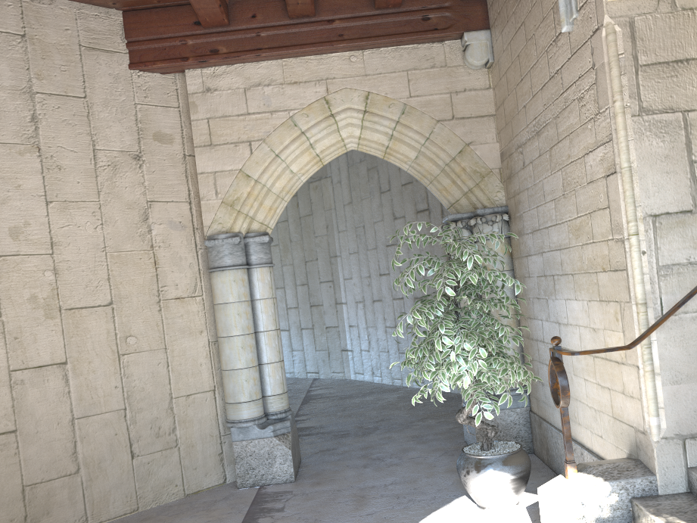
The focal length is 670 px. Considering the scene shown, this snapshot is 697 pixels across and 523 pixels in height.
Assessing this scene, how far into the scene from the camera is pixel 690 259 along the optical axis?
8.81 ft

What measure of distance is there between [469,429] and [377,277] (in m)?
4.02

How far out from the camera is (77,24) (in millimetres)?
4443

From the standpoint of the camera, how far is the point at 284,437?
464cm

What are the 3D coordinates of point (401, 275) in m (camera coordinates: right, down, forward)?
(0.29, 0.08, 3.69)

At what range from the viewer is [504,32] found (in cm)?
428

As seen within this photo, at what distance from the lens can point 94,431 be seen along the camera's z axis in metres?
4.20

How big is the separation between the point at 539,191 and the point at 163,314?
2.59 m

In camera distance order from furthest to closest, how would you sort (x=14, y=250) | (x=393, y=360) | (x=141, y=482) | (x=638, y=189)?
(x=393, y=360)
(x=141, y=482)
(x=14, y=250)
(x=638, y=189)

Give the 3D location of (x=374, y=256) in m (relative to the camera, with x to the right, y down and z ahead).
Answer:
(0.34, -0.06, 8.71)

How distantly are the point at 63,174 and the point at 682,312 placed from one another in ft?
11.8

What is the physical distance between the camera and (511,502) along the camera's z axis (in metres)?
3.52

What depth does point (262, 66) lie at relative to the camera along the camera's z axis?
477 cm

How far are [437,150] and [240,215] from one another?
145 cm

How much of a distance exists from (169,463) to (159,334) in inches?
34.5

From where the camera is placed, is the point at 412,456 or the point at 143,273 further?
the point at 412,456

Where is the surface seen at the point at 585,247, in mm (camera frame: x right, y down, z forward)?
(1142, -69, 3217)

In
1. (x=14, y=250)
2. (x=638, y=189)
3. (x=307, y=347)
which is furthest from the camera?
(x=307, y=347)

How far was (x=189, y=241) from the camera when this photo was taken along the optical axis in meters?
4.79

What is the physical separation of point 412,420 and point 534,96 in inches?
135

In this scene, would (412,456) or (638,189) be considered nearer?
(638,189)

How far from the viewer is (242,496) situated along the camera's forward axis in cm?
440

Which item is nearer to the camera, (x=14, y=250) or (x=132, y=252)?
(x=14, y=250)
